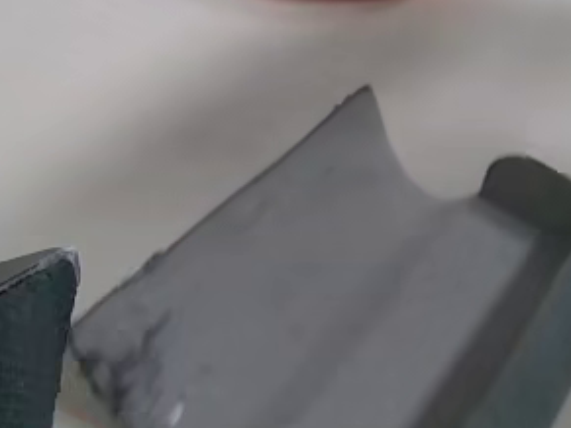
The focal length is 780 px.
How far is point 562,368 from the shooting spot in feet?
0.70

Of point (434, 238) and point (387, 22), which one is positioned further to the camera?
point (387, 22)

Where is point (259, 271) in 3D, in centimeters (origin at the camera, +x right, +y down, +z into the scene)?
(-0.8, 1.9, 25.8)

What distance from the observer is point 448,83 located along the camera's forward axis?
35.9 cm

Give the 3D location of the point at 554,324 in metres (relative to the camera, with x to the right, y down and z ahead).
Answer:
(0.075, 0.031, 0.218)

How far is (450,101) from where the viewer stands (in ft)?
1.14

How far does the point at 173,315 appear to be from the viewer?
24.1 cm

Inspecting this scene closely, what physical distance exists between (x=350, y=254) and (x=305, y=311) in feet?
0.10

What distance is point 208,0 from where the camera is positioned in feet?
1.39

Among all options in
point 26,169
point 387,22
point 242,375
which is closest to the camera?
point 242,375

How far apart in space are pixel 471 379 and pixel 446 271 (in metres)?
0.04

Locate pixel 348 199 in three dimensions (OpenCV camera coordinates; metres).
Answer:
(0.023, -0.005, 0.289)

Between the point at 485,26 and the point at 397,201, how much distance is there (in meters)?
0.16

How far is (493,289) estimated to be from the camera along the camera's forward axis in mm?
259

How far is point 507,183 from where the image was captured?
0.921 ft

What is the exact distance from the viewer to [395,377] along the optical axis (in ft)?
0.76

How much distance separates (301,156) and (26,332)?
18.4 cm

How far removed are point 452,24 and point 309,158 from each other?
182 mm

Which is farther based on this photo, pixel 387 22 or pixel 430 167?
pixel 387 22

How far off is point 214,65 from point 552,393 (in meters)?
0.23

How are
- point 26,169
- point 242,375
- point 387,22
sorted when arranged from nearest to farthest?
point 242,375 → point 26,169 → point 387,22

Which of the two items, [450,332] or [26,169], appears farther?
[26,169]

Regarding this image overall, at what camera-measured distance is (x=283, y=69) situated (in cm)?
36.6
